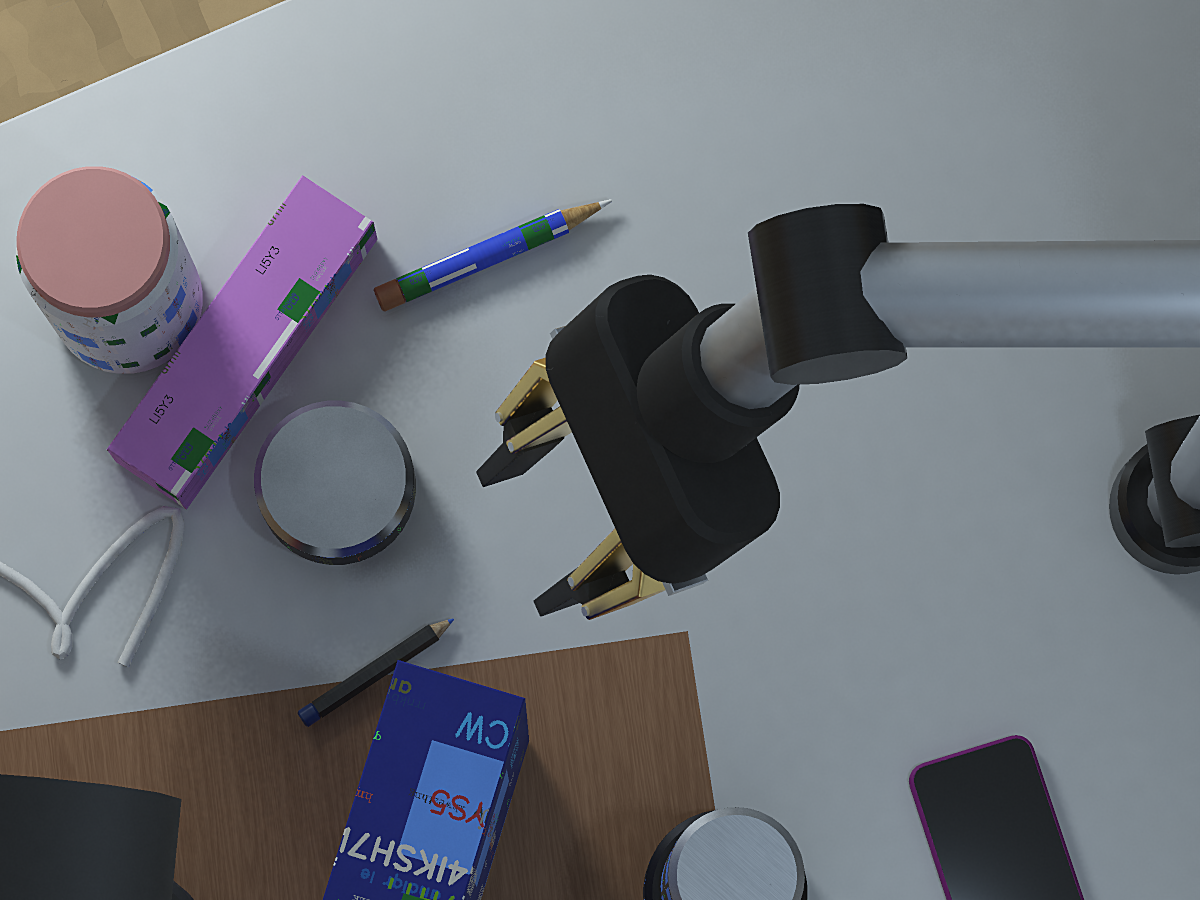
Question: Tell me the distance between the camera and the box located at (243, 342). Answer in m. Leave out the unit.
Answer: 1.71

Question: Can you tell if the spot at pixel (290, 530) is more than 3.4 metres away from the camera? Return a boolean.
Answer: False

Question: Need to know if the spot at pixel (595, 601) is further from the camera than the spot at pixel (947, 862). Return a boolean.
Answer: False

Question: Estimate the camera's range to the marker located at (482, 255). Answer in m. Leave out the unit.
Answer: 1.74

